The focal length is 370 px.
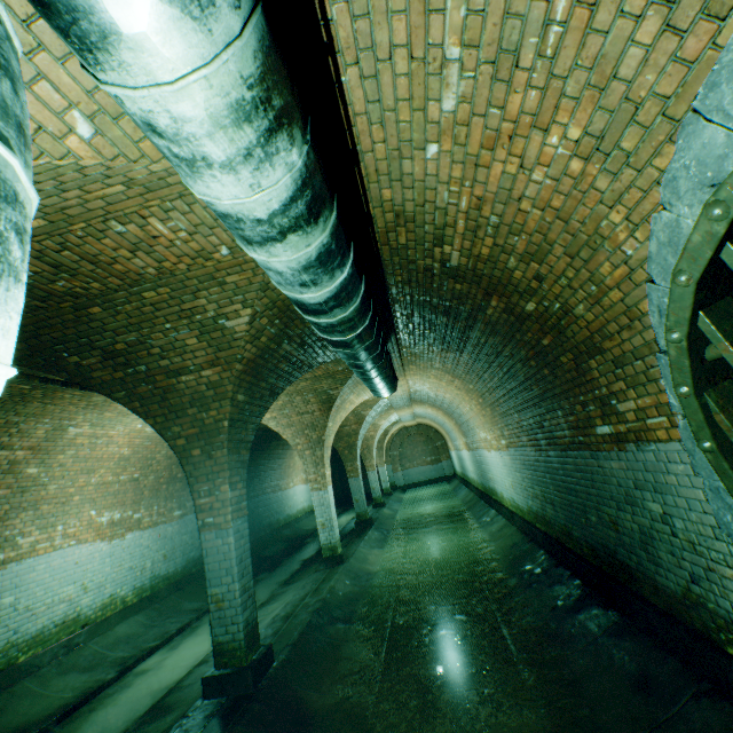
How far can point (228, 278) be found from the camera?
3.77 m

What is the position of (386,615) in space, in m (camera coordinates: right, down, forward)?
(0.35, 4.34, 6.39)

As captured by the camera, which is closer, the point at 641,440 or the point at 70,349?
the point at 641,440

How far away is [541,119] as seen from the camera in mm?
2090

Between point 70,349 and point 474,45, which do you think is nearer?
point 474,45

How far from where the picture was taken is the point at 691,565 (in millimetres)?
3033

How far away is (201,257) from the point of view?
3436mm

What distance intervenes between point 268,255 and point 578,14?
178 centimetres

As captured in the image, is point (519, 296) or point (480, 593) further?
point (480, 593)

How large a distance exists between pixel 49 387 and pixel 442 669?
671 centimetres

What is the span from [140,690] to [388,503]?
14698 mm

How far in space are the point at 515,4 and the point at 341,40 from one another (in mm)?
859

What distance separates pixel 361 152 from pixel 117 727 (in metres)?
7.71

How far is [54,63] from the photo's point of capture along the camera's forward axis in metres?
1.69

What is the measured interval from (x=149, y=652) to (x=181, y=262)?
8.09m

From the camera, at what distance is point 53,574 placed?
726 cm

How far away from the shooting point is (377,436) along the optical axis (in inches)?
774

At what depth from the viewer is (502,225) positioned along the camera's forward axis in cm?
307

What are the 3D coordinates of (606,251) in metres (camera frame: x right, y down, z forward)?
(1.69, -0.81, 2.57)

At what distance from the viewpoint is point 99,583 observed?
8156mm

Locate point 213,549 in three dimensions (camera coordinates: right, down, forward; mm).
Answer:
(-1987, 2373, 4762)

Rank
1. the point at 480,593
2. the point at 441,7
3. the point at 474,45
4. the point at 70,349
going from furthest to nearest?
the point at 480,593 → the point at 70,349 → the point at 474,45 → the point at 441,7

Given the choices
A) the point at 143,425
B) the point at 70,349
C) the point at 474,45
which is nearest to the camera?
the point at 474,45
